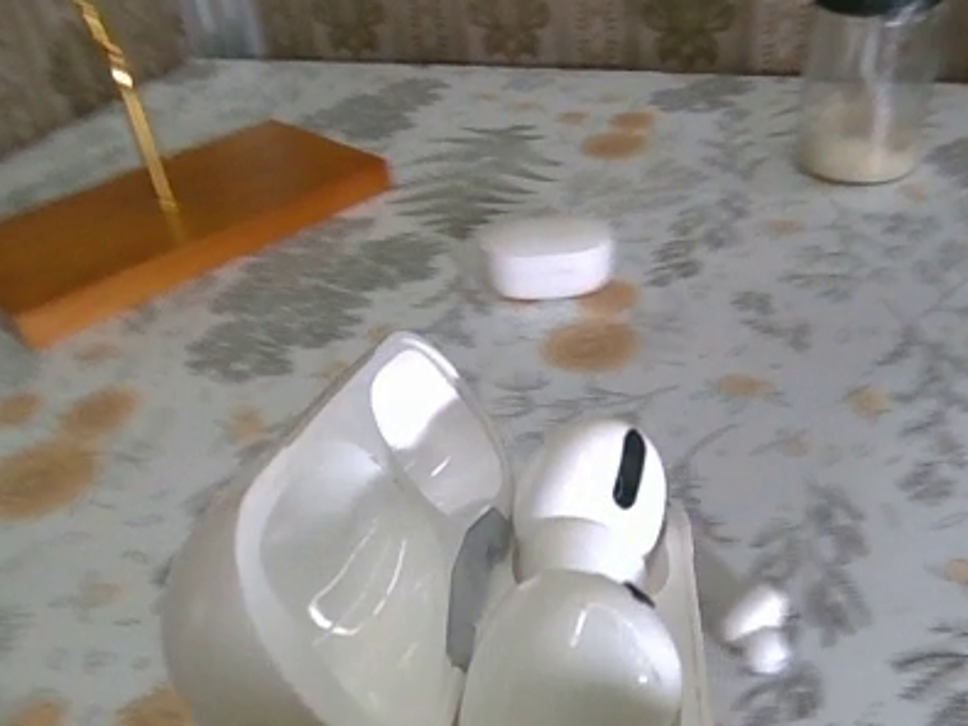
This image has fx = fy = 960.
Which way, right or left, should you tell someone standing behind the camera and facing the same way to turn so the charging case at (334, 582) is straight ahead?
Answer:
left
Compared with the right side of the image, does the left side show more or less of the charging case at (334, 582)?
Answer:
more
